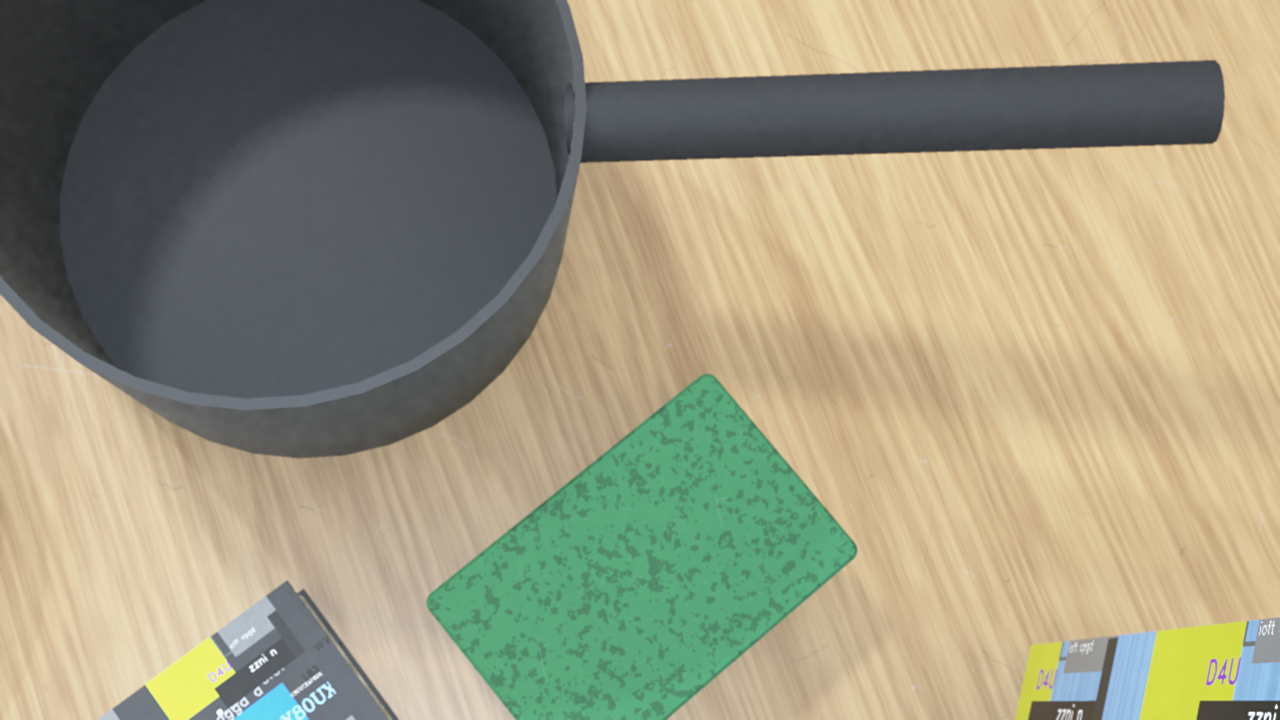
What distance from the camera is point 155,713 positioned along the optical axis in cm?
42.6

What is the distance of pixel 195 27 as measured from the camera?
0.503 metres

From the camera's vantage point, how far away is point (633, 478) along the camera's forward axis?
17.63 inches

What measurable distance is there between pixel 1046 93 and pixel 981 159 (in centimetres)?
12.1

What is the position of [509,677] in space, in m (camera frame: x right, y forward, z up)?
(-0.037, 0.433, -0.090)

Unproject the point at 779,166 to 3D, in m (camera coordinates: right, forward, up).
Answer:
(0.047, 0.513, 0.065)

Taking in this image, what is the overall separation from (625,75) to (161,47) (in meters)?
0.153

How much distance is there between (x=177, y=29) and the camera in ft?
1.650

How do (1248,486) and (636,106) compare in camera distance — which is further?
(1248,486)

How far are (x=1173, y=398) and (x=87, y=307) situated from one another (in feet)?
1.158

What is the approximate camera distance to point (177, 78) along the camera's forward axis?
499 mm

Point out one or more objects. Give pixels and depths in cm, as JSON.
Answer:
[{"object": "sponge", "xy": [645, 569], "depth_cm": 44.2}]

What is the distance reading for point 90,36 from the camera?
1.552ft

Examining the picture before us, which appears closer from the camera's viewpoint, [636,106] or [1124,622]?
[636,106]

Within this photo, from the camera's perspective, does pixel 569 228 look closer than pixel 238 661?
No

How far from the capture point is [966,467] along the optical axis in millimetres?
495

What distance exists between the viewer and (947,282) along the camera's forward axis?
0.509 m

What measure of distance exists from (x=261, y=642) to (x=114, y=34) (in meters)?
0.200
